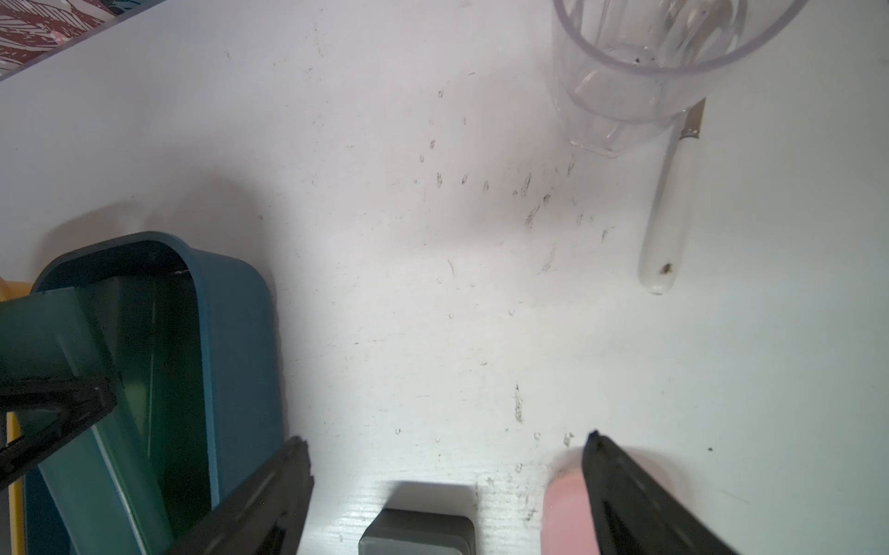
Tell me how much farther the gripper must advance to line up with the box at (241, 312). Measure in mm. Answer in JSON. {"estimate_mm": 110}
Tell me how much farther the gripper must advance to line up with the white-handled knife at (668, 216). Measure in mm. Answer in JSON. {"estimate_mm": 112}
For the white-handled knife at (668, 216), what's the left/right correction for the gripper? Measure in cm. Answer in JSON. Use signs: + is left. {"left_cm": -12.6}
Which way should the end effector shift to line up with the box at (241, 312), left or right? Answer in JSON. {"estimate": "left"}
